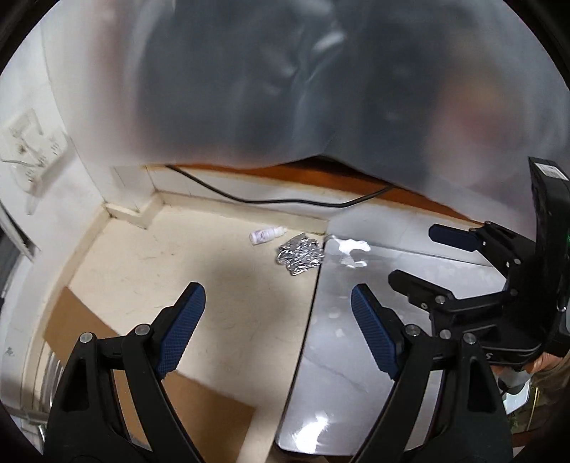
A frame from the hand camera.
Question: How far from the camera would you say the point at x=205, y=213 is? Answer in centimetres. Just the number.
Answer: 49.7

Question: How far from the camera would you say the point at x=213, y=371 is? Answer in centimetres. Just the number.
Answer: 28.6

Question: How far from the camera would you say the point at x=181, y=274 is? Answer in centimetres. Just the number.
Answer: 39.8

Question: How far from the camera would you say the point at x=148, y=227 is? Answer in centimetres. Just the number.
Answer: 47.3

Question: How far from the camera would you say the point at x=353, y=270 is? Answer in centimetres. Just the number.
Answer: 41.1

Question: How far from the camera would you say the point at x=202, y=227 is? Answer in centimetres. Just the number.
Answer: 47.4

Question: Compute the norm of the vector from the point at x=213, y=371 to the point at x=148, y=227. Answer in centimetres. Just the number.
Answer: 37.5

